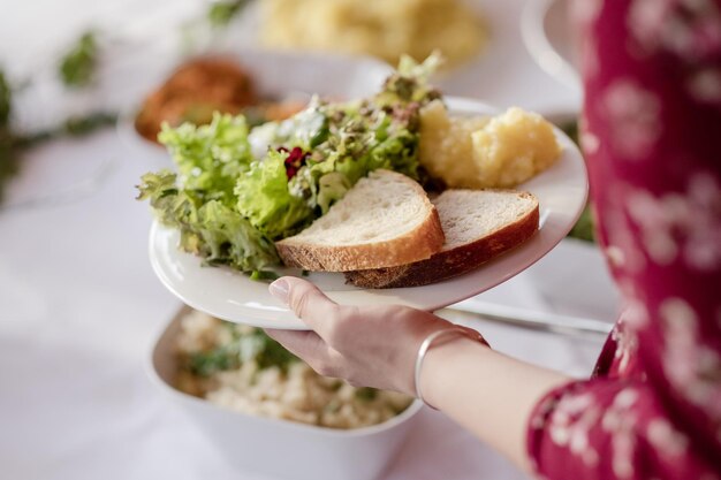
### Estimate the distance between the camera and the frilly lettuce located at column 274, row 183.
778 millimetres

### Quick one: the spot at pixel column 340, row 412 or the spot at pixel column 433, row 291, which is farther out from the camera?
The spot at pixel column 340, row 412

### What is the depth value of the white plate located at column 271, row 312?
732 millimetres

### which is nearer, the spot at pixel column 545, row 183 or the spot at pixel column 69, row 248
The spot at pixel column 545, row 183

